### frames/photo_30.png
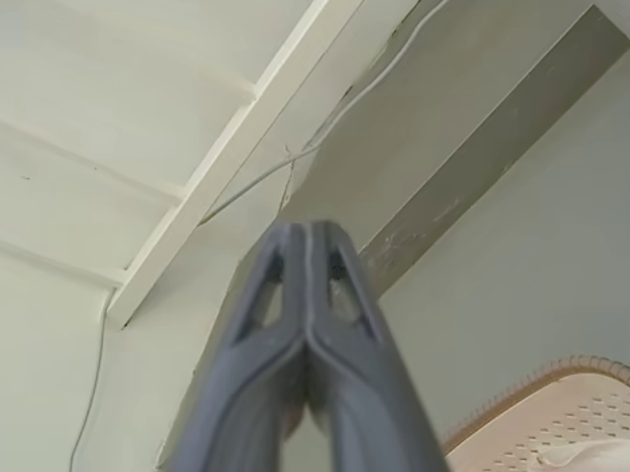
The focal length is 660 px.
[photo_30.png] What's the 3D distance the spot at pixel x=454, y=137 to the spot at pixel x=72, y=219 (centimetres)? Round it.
60 centimetres
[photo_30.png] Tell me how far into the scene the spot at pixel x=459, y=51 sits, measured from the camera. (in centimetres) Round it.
75 centimetres
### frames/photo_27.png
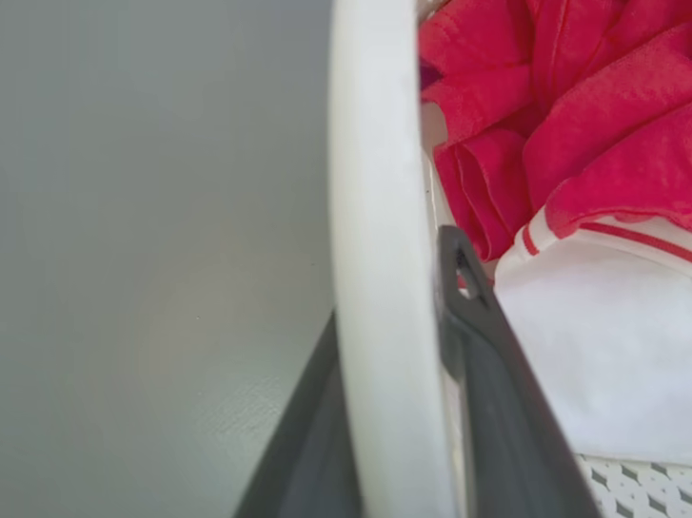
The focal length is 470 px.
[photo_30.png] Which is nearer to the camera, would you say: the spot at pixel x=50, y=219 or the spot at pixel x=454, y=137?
the spot at pixel x=454, y=137
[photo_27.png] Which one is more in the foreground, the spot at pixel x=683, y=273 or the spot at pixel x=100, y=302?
the spot at pixel x=683, y=273
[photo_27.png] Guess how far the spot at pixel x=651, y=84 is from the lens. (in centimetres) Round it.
13 centimetres
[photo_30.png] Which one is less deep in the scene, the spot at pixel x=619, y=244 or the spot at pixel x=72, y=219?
the spot at pixel x=619, y=244
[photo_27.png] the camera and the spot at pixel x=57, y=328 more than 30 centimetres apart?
no
